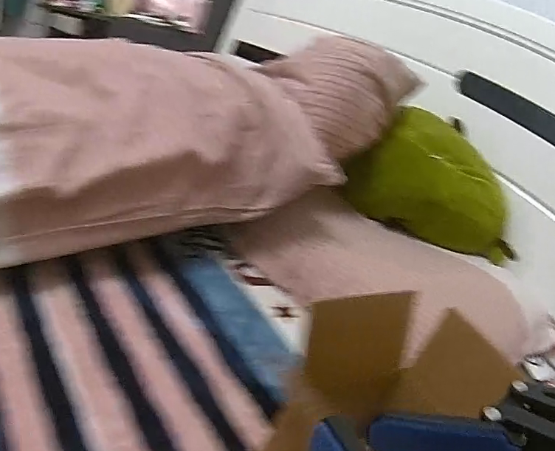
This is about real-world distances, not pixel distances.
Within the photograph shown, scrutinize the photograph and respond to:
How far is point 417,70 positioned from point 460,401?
81.4cm

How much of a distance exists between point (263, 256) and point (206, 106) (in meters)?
0.227

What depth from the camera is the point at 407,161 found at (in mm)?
753

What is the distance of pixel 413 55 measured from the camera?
0.976 metres

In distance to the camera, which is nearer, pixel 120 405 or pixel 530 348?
pixel 120 405

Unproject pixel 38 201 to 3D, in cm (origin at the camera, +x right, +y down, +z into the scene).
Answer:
(-25.0, -3.2, 43.4)

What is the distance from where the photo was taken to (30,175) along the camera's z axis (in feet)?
1.407

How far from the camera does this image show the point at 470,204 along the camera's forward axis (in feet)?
2.348

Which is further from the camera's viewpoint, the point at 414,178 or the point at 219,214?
the point at 414,178

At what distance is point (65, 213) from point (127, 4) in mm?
1261

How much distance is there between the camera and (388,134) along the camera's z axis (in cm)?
77.9

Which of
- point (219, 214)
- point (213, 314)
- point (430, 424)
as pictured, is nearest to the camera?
point (430, 424)

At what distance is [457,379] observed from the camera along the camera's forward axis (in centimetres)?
34.7

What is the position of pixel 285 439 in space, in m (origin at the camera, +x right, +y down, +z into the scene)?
(0.011, 0.148, 0.295)

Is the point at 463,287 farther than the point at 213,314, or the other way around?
the point at 463,287

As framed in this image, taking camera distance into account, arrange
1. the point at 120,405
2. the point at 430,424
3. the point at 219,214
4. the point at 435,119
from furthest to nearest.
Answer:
the point at 435,119 → the point at 219,214 → the point at 120,405 → the point at 430,424

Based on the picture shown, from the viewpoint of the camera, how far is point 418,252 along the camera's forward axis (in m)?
0.705

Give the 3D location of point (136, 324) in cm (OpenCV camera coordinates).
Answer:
(-15.3, 10.7, 46.7)

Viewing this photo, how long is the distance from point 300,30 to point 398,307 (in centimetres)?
107.9

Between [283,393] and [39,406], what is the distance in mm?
248

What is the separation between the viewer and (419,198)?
735mm

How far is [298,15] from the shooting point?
1.249 meters

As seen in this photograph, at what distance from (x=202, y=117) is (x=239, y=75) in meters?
0.106
